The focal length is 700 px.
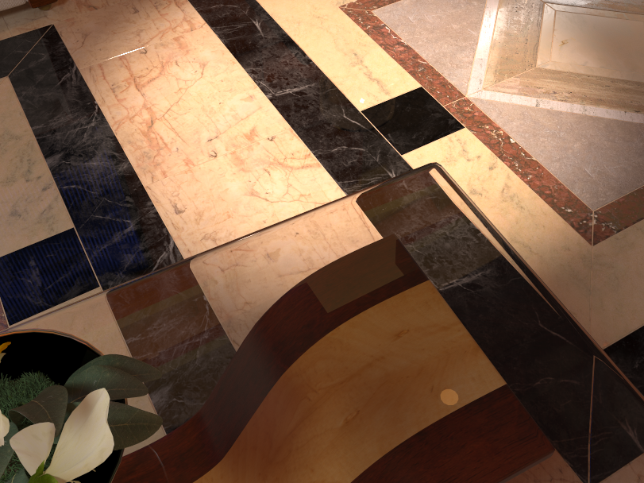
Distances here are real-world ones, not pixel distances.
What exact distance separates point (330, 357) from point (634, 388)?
1.58 feet

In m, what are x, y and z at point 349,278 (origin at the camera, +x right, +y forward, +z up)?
(0.05, 1.27, -0.07)

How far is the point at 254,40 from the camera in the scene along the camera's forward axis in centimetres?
253

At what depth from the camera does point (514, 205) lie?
2.02 meters

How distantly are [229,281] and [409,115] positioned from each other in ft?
3.92

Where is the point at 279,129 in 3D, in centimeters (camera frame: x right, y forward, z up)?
(-13, 223, 36)

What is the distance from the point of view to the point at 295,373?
3.78 feet

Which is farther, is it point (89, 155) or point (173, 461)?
point (89, 155)

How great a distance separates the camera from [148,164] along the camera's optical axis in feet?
7.04

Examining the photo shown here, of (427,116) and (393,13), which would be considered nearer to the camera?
(427,116)

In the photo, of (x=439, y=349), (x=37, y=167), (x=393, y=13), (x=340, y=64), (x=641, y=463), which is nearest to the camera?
(x=641, y=463)

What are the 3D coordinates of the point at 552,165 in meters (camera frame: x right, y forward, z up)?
(0.69, 2.12, 0.23)

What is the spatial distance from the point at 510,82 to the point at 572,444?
1555 millimetres

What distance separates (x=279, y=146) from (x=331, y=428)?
125 cm

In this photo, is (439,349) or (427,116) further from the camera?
(427,116)

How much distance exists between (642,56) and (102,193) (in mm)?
1861

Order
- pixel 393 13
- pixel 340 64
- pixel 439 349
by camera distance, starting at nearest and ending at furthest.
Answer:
pixel 439 349 → pixel 340 64 → pixel 393 13

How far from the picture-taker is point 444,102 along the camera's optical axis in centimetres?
230

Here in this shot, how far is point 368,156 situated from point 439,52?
583mm

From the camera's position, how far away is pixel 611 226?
6.45 feet

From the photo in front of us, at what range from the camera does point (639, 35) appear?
2508 mm

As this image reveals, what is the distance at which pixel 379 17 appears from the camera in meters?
2.61

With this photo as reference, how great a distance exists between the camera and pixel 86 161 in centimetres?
216
